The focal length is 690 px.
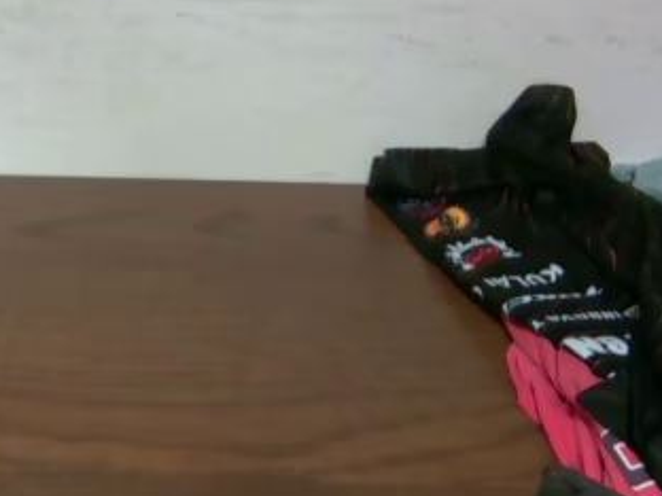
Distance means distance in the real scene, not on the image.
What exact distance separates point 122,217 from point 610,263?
342 mm

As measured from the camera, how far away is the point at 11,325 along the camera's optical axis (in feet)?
1.272

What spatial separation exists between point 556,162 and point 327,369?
0.879 ft

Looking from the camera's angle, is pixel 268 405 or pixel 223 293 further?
pixel 223 293

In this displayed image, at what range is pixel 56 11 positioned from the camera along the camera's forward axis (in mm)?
514

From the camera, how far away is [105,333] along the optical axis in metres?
0.393

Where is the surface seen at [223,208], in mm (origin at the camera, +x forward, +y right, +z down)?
(564, -89, -32)

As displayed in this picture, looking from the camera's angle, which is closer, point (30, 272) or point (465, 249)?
point (30, 272)

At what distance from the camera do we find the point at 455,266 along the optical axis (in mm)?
495

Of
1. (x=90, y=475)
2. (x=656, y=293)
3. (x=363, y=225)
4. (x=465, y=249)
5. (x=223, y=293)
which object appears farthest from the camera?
(x=363, y=225)

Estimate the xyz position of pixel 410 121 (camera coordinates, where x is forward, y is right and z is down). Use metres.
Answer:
(0.607, 0.063, -0.105)

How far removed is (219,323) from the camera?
1.382 feet

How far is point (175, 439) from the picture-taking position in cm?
32.7

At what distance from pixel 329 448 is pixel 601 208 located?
0.275m

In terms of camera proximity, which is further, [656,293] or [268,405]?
[656,293]

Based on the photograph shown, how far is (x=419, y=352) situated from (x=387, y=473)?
105mm

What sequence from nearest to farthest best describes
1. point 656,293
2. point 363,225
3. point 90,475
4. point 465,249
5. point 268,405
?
1. point 90,475
2. point 268,405
3. point 656,293
4. point 465,249
5. point 363,225

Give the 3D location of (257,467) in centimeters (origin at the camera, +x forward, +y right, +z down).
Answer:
(32.1, -3.5, 10.4)

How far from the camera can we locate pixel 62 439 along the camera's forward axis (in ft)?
1.031

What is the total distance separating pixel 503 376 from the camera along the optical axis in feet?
1.361

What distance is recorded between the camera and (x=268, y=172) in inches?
23.96

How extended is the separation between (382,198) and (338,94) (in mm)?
95

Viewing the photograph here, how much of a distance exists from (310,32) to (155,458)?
36.9cm
